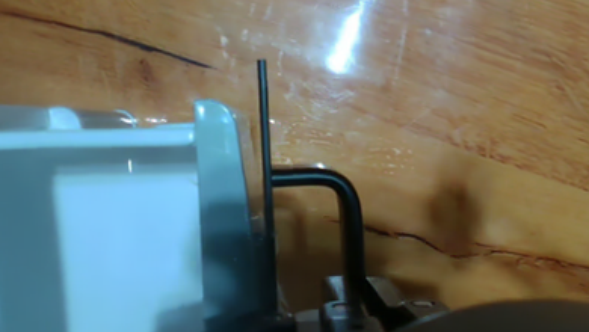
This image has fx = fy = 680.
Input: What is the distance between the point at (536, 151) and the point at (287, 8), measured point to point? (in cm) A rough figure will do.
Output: about 15 cm
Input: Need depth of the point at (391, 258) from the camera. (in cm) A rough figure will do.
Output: about 37 cm
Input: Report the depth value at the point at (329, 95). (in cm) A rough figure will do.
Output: about 37 cm
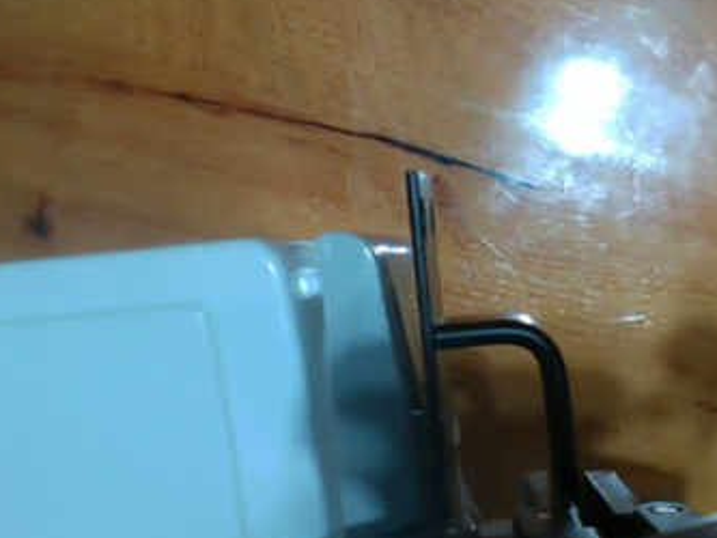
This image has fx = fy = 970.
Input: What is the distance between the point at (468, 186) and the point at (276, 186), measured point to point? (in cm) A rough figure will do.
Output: about 8 cm
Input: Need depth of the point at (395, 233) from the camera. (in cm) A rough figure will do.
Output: about 38 cm
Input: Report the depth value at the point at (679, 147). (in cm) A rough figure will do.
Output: about 36 cm
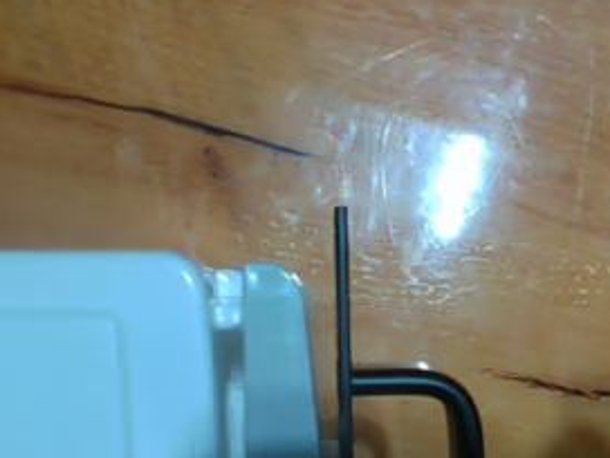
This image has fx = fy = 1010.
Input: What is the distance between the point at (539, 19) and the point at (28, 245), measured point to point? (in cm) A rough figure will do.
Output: about 21 cm
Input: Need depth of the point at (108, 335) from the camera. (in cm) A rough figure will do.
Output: about 18 cm
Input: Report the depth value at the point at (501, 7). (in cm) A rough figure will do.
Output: about 38 cm
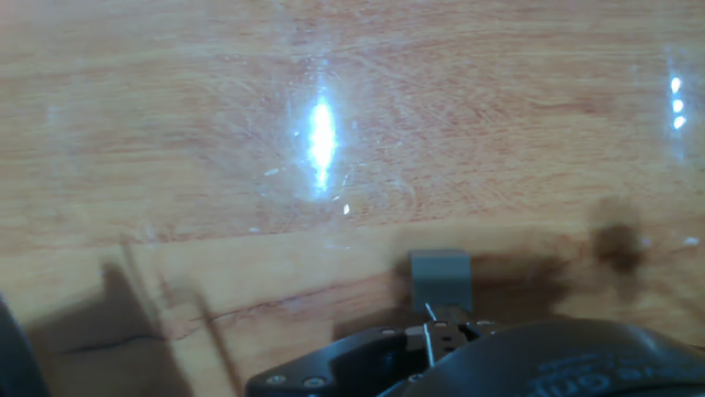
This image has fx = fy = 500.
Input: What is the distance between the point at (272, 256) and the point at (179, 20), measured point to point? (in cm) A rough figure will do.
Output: about 14 cm
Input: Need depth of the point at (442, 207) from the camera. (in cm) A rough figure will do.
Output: about 28 cm
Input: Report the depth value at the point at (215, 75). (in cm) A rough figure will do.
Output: about 28 cm
